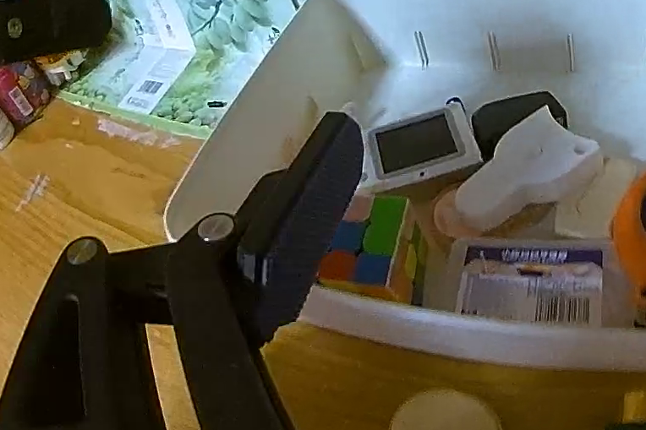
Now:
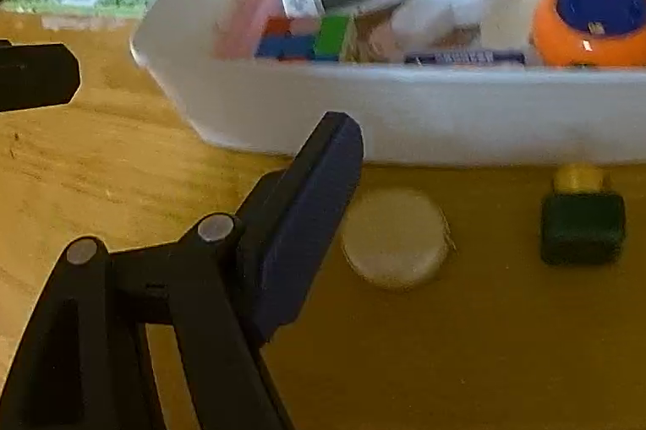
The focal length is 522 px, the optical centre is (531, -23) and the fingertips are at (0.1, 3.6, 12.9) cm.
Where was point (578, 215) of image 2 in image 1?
out of view
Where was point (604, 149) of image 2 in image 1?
out of view
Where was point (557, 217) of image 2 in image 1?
out of view
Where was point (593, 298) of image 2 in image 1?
out of view
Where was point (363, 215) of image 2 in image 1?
[414, 411]
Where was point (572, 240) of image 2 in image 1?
out of view
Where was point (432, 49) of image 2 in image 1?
[500, 236]
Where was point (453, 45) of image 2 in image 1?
[525, 225]
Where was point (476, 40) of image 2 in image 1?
[551, 218]
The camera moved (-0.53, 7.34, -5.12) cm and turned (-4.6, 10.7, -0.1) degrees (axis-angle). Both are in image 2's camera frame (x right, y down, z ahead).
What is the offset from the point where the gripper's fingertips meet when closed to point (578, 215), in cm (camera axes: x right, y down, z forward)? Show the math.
Match in image 1: out of view, so can't triangulate
Estimated depth: about 21.3 cm
Right of the camera: about 2.1 cm
Down from the camera: about 10.5 cm
Offset = (right, down, depth) - fingertips = (2.1, 10.5, 21.3) - (0.1, 3.6, 12.9) = (2.0, 6.9, 8.4) cm
Is that point where the fingertips would close? no
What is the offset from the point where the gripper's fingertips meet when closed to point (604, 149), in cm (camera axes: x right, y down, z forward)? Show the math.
Match in image 1: out of view, so can't triangulate
Estimated depth: about 25.7 cm
Right of the camera: about 3.7 cm
Down from the camera: about 8.8 cm
Offset = (right, down, depth) - fingertips = (3.7, 8.8, 25.7) - (0.1, 3.6, 12.9) = (3.6, 5.2, 12.8) cm
Is that point where the fingertips would close? no
